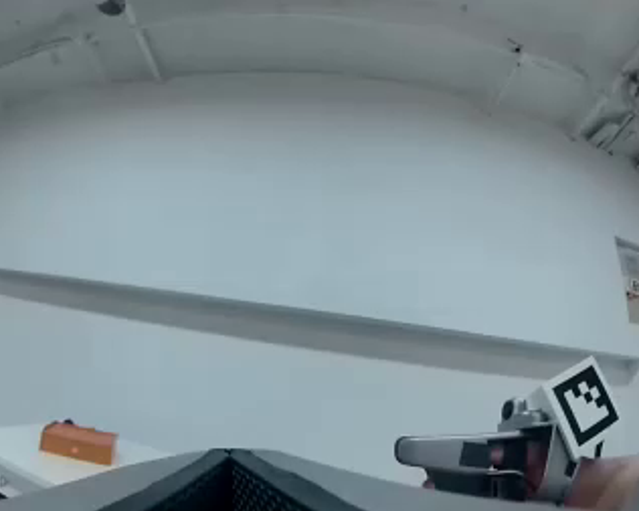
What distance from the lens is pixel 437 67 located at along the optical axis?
194.0cm

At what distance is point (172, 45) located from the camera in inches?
68.34

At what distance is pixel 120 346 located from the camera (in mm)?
1315

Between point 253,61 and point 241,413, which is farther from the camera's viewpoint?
point 253,61

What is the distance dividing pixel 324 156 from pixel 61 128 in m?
1.924

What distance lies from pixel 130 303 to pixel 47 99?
83.02 inches

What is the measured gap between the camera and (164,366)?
131.1 cm

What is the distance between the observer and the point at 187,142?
1677 mm

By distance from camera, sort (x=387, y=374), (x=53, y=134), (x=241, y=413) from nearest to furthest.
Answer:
(x=241, y=413) → (x=387, y=374) → (x=53, y=134)

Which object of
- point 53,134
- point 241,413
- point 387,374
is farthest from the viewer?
point 53,134

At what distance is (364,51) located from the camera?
1.872 meters

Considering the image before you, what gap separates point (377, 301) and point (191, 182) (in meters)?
1.141

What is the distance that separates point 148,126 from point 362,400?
204.1 centimetres

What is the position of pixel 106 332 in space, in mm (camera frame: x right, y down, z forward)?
(-1133, 399, 1332)

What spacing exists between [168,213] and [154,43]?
1291mm

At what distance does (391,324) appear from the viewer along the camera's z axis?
1406mm

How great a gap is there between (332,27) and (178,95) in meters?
1.074

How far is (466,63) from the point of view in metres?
1.886

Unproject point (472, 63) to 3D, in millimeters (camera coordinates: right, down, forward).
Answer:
(1036, -1237, 1876)

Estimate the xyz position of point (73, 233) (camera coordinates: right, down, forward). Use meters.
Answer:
(-1.369, -0.176, 1.375)

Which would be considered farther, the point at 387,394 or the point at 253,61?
the point at 253,61

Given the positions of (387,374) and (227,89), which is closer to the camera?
(387,374)

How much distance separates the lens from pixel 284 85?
6.311 feet
